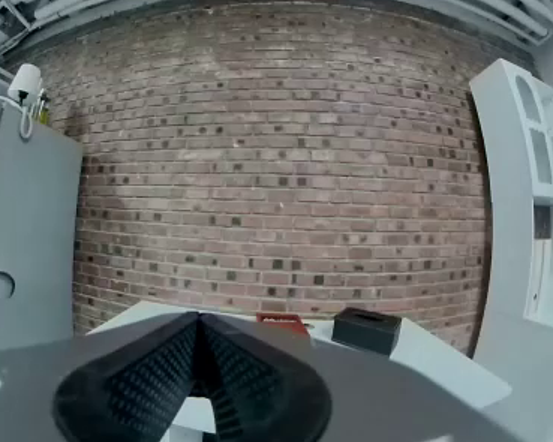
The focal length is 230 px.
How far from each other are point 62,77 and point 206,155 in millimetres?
1181

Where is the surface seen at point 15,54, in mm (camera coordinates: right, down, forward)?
(-2050, -1437, 753)

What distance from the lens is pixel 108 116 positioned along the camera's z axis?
2.880 feet

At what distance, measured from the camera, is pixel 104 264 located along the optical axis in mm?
876

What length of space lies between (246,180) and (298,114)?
0.39 meters

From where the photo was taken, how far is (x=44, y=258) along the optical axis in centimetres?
60.2

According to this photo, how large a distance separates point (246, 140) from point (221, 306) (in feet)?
2.43

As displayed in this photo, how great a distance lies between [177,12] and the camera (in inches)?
36.35

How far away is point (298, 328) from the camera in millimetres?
791

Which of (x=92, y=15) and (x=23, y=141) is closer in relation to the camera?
(x=23, y=141)

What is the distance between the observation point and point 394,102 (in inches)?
40.82

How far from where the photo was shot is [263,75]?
0.97 metres

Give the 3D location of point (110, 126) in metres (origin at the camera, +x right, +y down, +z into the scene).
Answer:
(-0.824, -0.492, 0.879)

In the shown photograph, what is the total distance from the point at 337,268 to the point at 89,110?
1.50m

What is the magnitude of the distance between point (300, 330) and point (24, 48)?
2716mm

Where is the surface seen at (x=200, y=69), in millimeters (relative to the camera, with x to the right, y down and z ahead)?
(-335, -755, 934)

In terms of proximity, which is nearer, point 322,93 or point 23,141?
point 23,141

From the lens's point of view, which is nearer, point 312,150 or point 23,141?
point 23,141

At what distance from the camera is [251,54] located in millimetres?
964

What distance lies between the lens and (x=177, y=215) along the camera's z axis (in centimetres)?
92.2

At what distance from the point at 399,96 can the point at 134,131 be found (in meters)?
1.33
